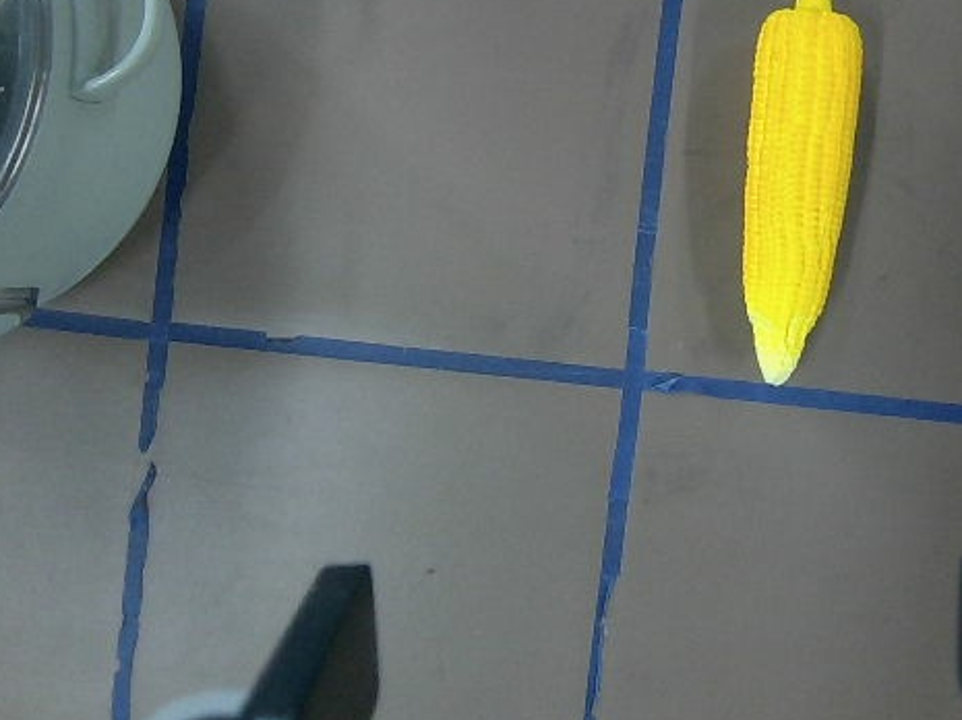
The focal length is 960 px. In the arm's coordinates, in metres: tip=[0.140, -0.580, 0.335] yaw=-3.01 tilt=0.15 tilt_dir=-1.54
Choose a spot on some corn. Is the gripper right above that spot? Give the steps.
Corn: at (807, 48)
Going straight down, the gripper lands at: (610, 380)
Offset right in the picture ≈ 0.095 m
Offset up in the picture ≈ 0.158 m
Picture right, in the arm's axes = (cos(yaw), sin(yaw)) = (cos(-3.01), sin(-3.01)) = (-0.991, -0.131)
Picture up, in the arm's axes = (-sin(yaw), cos(yaw)) = (0.131, -0.991)
Move = offset right × picture right + offset up × picture up = 0.095 × (-0.991, -0.131) + 0.158 × (0.131, -0.991) = (-0.073, -0.169) m
Target = tip + move = (0.140, -0.580) + (-0.073, -0.169) = (0.067, -0.749) m
Length of the move = √((-0.073)² + (-0.169)²) = 0.184 m
Lined up (within 0.02 m)? 0.184 ≥ 0.02, so no
